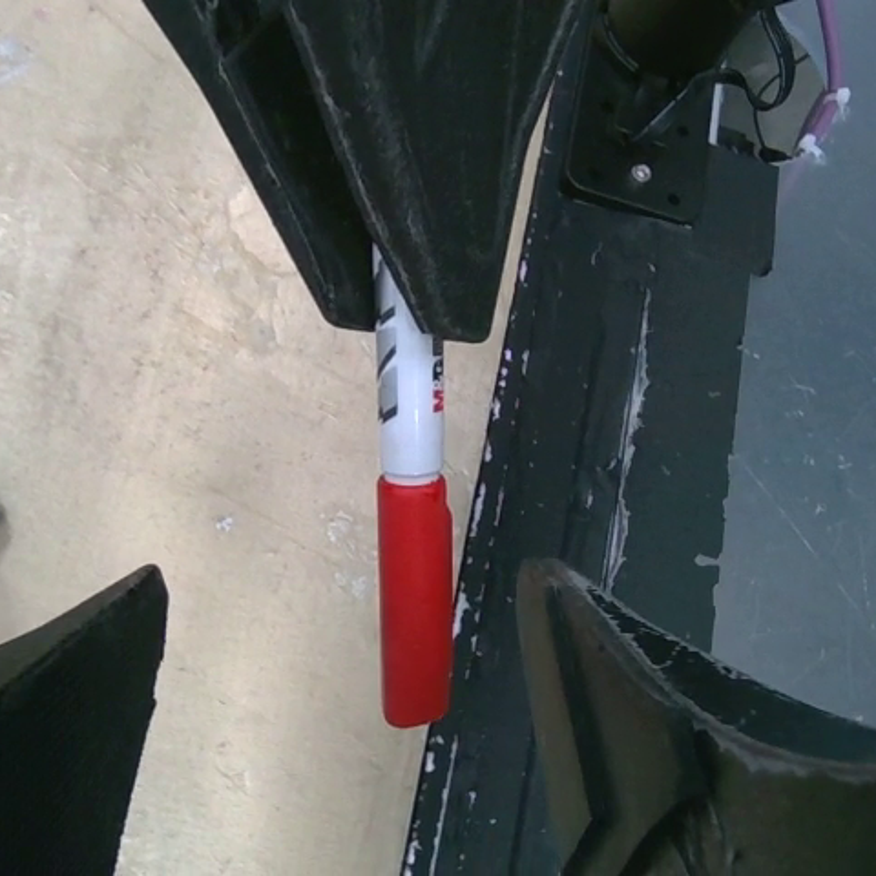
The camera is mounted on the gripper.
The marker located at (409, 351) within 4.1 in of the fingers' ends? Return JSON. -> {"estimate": true}
